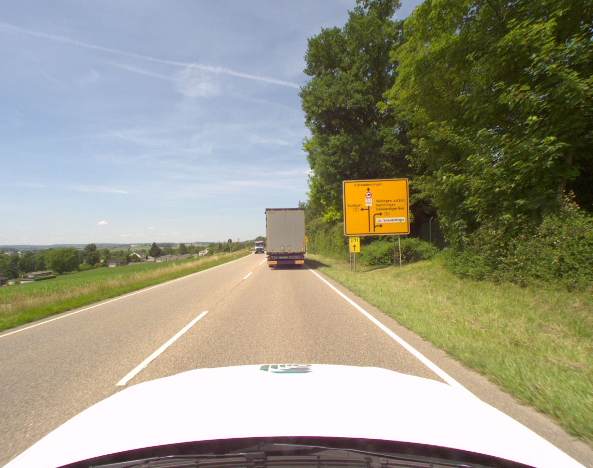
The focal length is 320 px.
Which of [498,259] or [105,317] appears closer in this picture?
[105,317]

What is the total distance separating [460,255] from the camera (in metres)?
12.2

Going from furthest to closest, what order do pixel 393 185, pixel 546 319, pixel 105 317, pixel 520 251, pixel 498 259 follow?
1. pixel 393 185
2. pixel 498 259
3. pixel 520 251
4. pixel 105 317
5. pixel 546 319

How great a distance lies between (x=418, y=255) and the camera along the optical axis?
18.2 metres

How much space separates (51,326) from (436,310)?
838cm

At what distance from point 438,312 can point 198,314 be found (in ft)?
17.1

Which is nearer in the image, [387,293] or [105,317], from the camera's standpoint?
[105,317]

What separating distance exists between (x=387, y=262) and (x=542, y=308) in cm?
1236

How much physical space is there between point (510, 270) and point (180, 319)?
9025mm

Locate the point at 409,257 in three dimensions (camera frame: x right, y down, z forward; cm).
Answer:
(644, 137, 1855)

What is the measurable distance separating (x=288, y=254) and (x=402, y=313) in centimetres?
1706

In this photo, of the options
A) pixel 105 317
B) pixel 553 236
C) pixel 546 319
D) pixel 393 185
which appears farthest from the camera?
pixel 393 185

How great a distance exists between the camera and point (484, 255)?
10.7 m

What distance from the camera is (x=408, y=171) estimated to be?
23.4 meters

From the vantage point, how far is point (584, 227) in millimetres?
8461

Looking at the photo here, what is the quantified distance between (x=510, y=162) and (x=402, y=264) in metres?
9.30

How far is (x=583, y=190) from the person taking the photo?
1193 centimetres

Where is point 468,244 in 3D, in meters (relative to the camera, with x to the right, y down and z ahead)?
(6.43, 0.39, 12.23)

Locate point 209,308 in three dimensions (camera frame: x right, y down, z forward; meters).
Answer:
(-2.24, 1.87, 7.88)

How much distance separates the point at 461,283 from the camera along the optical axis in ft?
36.0

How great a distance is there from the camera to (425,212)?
2447 cm

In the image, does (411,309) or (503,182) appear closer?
(411,309)

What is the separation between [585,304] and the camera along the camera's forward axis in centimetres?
676
